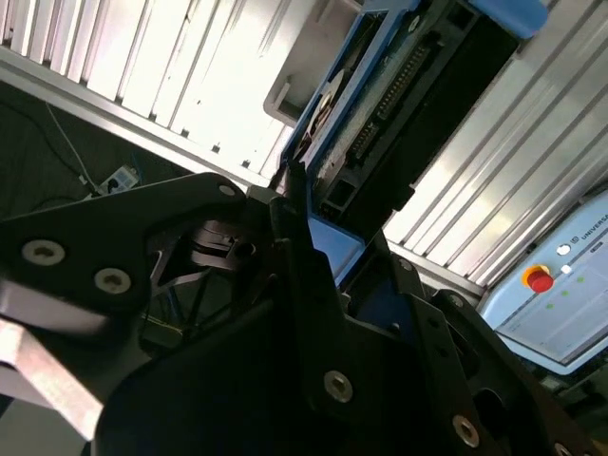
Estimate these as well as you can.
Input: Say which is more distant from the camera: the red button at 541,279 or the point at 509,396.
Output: The red button at 541,279
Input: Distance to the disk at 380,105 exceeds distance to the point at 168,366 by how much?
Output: 0.047 m
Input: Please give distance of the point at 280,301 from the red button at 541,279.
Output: 0.523 m
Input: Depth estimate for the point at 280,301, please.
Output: 0.081 m
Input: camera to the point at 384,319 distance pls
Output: 0.109 m
